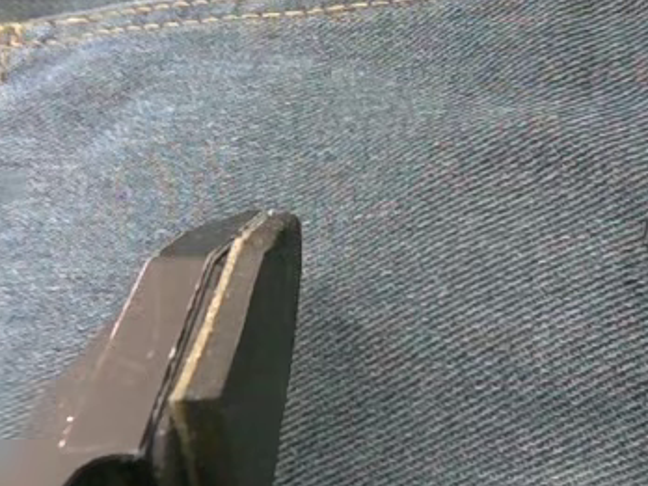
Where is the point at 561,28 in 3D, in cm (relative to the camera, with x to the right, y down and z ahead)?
(3.9, -3.5, 11.6)

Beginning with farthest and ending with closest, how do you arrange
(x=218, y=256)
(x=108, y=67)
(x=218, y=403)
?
(x=108, y=67) > (x=218, y=256) > (x=218, y=403)

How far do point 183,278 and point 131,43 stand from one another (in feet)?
0.267

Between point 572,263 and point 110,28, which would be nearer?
point 572,263

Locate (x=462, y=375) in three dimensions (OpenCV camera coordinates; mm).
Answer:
(19, 18, 99)

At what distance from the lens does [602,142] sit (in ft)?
0.345

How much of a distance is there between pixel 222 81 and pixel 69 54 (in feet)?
0.125

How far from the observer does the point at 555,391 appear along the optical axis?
93mm

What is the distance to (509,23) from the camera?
0.120 metres

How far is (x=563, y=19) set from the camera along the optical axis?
0.116 m

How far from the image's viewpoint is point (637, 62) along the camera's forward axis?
109 mm

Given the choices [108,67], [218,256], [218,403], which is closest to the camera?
[218,403]

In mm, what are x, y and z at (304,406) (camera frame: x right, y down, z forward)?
(-3, 25, 116)

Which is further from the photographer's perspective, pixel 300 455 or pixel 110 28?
pixel 110 28

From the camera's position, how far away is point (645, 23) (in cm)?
11.1

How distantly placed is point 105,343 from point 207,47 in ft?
0.283

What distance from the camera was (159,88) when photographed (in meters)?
0.142

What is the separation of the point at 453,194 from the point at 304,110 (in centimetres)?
3.3

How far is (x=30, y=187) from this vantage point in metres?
0.143

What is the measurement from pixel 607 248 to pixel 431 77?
43 millimetres

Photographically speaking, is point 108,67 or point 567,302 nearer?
point 567,302

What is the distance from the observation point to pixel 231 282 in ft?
0.295

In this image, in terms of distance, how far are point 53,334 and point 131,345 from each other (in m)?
0.063
